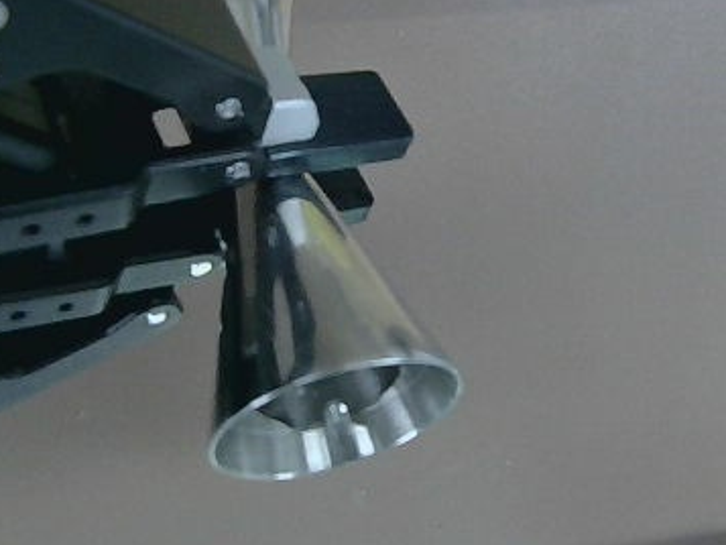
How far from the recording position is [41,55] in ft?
0.418

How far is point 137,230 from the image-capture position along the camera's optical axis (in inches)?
7.46

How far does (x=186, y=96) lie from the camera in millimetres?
149

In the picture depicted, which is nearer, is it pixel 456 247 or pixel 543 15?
pixel 543 15

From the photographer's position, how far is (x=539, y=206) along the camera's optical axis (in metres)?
0.498

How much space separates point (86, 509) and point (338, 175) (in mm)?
413

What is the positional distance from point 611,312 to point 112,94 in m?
0.429

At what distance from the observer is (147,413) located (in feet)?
1.722

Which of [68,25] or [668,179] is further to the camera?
[668,179]

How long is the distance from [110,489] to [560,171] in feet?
1.018

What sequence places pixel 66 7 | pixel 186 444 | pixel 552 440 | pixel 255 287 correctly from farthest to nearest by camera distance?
pixel 552 440 > pixel 186 444 > pixel 255 287 > pixel 66 7

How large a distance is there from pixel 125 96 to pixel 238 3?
38 millimetres

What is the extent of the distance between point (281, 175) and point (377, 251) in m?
0.312

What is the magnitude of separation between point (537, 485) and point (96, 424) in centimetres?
28.4

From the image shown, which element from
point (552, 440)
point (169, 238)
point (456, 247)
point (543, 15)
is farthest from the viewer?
point (552, 440)

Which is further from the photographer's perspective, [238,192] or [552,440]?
[552,440]

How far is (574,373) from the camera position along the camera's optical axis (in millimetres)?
571

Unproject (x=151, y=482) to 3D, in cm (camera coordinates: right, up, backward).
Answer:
(-12.2, -12.1, -55.4)

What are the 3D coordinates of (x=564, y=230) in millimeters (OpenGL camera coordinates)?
(110, 23, -510)

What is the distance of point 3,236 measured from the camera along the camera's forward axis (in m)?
0.152

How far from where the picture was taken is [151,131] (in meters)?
0.166

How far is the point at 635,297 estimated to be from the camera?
0.547 metres

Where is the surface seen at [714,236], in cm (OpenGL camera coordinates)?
(20.0, 2.0, -53.2)
